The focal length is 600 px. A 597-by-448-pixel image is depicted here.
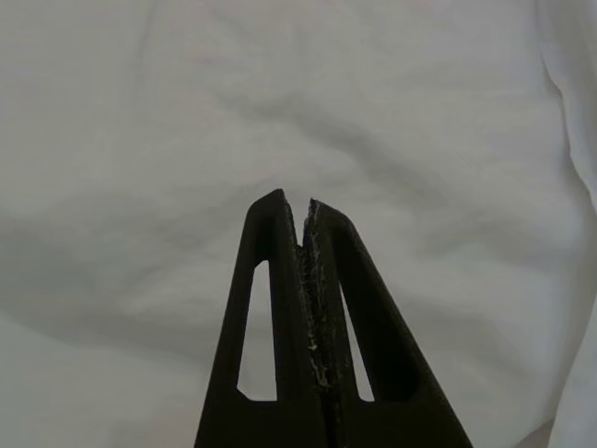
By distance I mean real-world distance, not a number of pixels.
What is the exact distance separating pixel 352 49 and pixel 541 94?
104 millimetres

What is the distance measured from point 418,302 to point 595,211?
10.1 cm

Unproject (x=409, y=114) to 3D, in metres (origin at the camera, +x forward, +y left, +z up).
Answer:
(0.315, -0.057, 0.056)

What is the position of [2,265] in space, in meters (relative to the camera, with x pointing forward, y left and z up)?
(0.306, 0.158, -0.022)

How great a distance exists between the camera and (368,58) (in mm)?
325

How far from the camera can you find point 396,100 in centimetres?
31.7

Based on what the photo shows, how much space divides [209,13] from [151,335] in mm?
184

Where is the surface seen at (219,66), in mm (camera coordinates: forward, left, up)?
(322, 43, 84)

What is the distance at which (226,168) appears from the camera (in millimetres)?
316

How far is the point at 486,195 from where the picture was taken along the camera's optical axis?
1.024 feet

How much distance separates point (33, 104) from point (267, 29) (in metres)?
0.139

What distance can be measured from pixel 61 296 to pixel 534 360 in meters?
0.245

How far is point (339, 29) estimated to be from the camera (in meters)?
0.331

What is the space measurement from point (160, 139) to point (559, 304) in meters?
0.228

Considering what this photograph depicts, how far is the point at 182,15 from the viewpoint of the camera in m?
0.339

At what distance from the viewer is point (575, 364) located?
0.948 ft

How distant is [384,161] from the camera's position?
0.308m

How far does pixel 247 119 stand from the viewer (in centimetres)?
31.3
